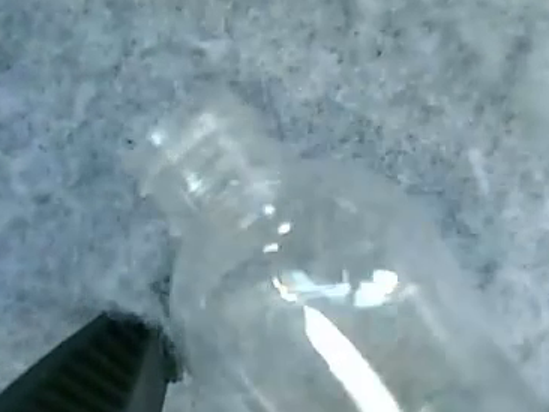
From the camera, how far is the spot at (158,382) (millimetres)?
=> about 116 mm
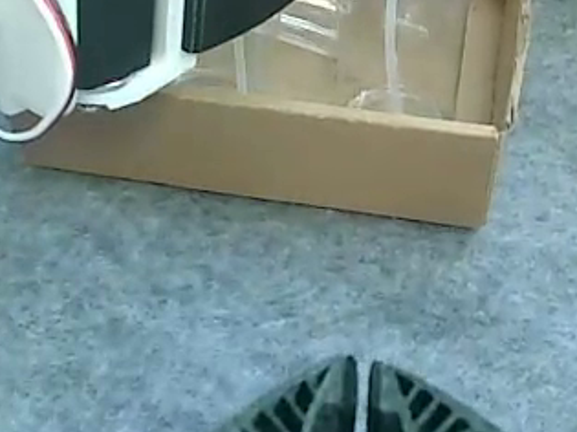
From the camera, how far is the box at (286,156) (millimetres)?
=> about 248 mm
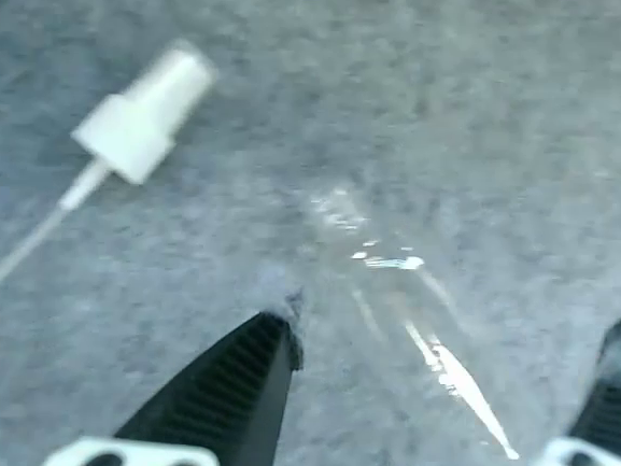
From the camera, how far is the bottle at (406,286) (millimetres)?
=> about 184 mm
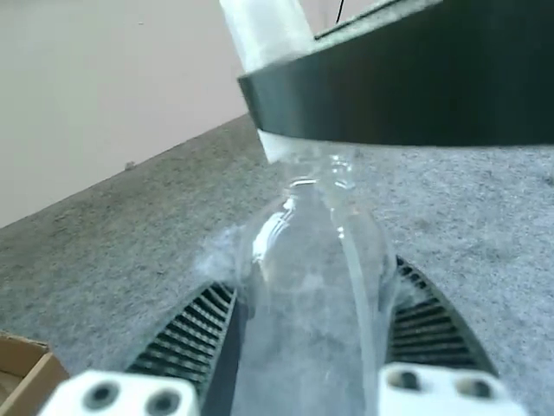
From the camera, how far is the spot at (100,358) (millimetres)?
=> about 260 mm
